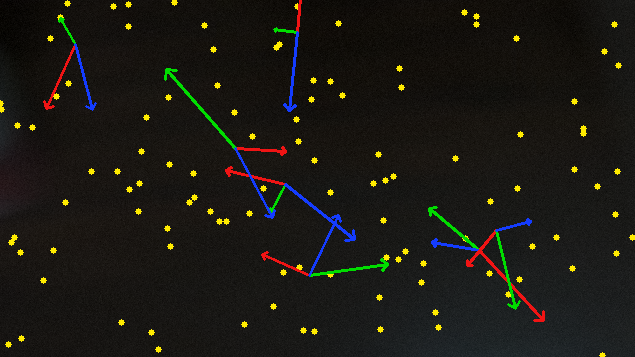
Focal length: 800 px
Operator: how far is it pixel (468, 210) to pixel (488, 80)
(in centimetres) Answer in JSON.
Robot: {"answer_cm": 3.0}
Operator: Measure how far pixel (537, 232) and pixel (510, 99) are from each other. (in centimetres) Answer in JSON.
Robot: {"answer_cm": 3.2}
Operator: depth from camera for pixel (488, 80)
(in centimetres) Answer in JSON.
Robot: {"answer_cm": 17.9}
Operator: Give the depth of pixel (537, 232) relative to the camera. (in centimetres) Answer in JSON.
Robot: {"answer_cm": 18.0}
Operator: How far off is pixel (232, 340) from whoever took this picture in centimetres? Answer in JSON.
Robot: {"answer_cm": 19.4}
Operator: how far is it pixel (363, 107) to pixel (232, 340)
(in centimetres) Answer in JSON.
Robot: {"answer_cm": 6.2}
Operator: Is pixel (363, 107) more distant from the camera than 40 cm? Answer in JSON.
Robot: {"answer": false}
